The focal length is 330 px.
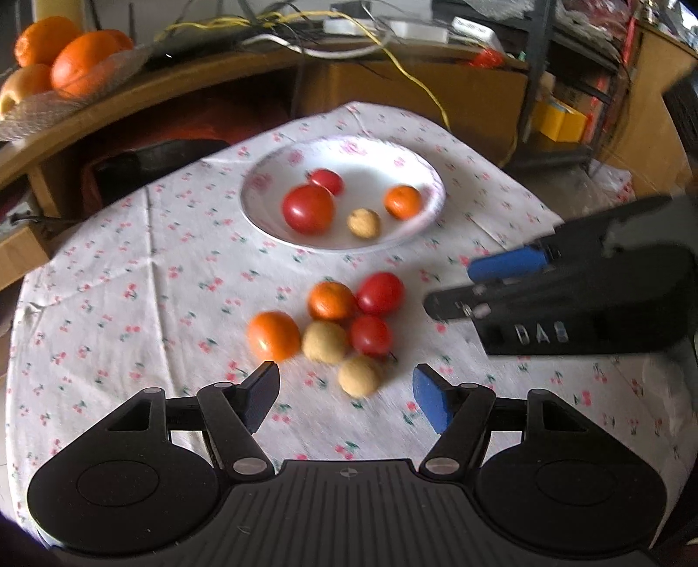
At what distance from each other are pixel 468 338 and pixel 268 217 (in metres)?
0.187

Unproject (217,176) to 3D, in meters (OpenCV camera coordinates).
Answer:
(-0.153, -0.138, 0.342)

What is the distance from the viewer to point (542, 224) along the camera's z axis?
0.297 m

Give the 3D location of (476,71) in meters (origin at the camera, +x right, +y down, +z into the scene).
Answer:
(0.225, -0.392, 0.441)

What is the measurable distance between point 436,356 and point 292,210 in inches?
5.98

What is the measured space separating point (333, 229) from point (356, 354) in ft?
0.393

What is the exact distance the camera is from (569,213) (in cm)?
75.9

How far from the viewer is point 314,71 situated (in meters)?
0.406

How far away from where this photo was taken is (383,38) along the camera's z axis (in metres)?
0.400

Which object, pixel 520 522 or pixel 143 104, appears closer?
pixel 520 522

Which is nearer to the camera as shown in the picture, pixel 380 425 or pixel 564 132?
pixel 380 425

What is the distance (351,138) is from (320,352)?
24.8 centimetres

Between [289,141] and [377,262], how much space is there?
21.6 cm

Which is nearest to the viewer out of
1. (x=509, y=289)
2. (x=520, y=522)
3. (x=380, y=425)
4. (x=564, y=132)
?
(x=520, y=522)

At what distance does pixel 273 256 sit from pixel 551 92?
1.033 meters

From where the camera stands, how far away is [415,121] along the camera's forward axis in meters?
0.409

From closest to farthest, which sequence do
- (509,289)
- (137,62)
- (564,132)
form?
(509,289) → (137,62) → (564,132)

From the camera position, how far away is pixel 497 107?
1.690 feet

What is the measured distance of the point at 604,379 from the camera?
7.52 inches

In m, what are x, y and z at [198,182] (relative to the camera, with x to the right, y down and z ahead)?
(-0.173, -0.131, 0.336)

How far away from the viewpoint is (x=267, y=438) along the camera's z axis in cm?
17.5

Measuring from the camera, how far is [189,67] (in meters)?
0.265

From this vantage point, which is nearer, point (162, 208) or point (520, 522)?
point (520, 522)
